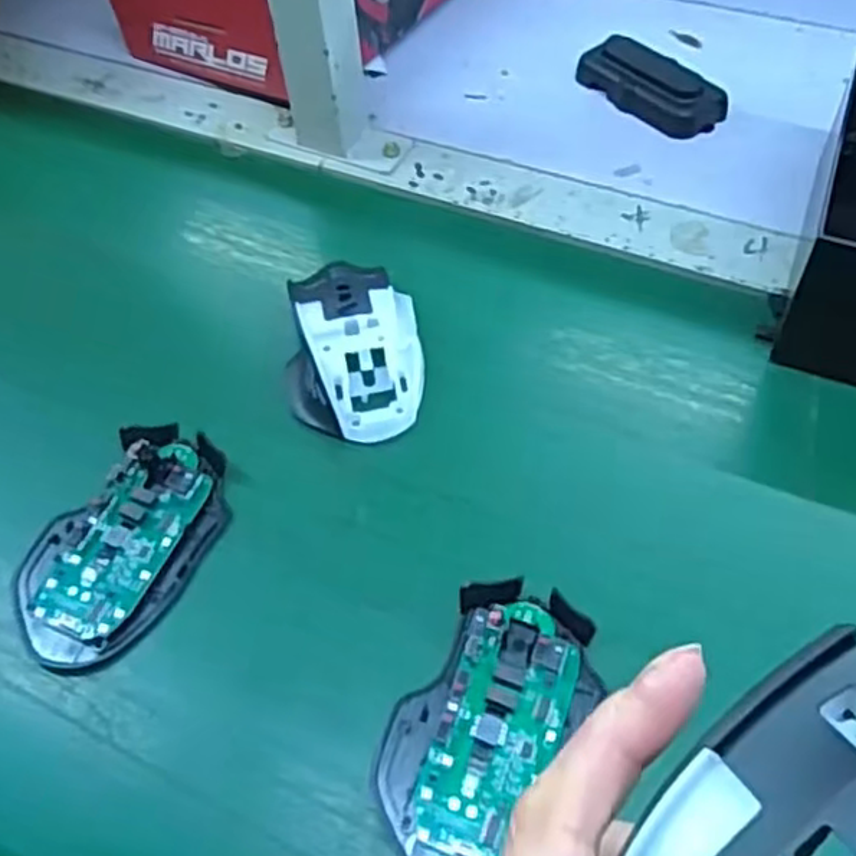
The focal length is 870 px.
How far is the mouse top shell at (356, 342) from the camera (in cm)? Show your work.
Edge pixels: (356, 265), (356, 444)
Actual size ≈ 9.5 cm
Size in pixels = 444 − 265 = 179 px
Depth = focal length × actual size ÷ size in pixels = 870 × 9.5 ÷ 179 = 46.2 cm
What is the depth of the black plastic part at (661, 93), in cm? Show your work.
Edge pixels: (585, 51), (718, 124)
Actual size ≈ 10.4 cm
Size in pixels = √((718 − 585)² + (124 − 51)²) = 152 px
Depth = focal length × actual size ÷ size in pixels = 870 × 10.4 ÷ 152 = 59.5 cm
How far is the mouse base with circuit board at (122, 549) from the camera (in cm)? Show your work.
Edge pixels: (210, 440), (36, 661)
Actual size ≈ 13.0 cm
Size in pixels = √((210 − 36)² + (661 − 440)²) = 281 px
Depth = focal length × actual size ÷ size in pixels = 870 × 13.0 ÷ 281 = 40.2 cm
